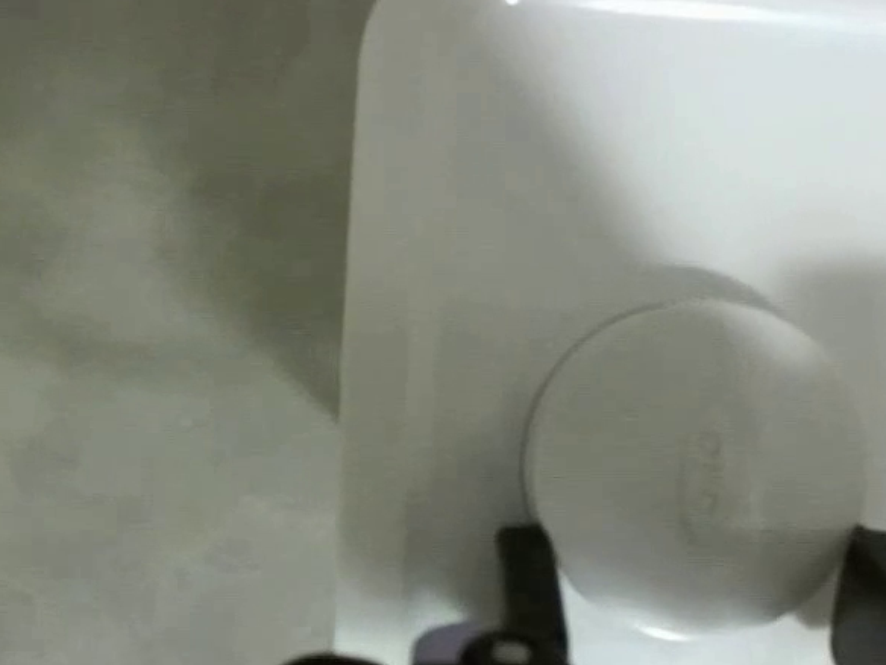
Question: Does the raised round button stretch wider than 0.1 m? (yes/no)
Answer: no

